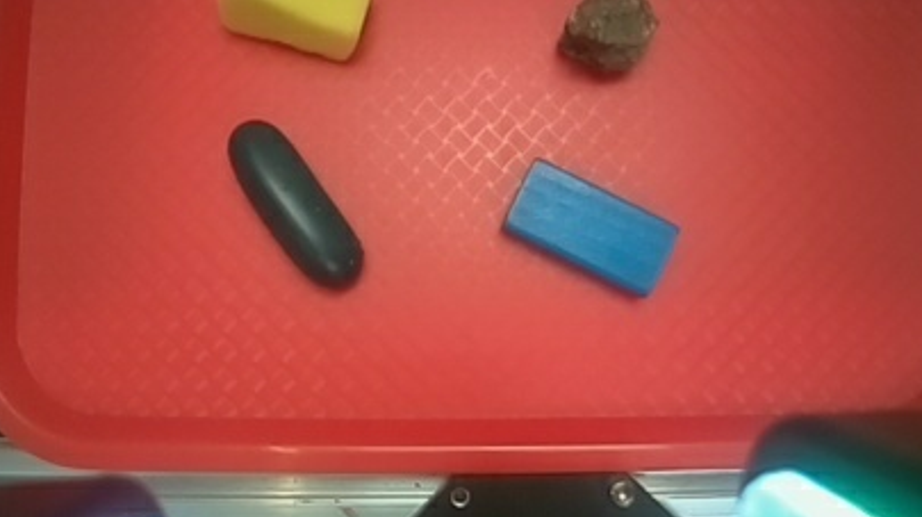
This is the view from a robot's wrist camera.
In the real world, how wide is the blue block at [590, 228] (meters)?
0.029
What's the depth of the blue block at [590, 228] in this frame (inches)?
10.6
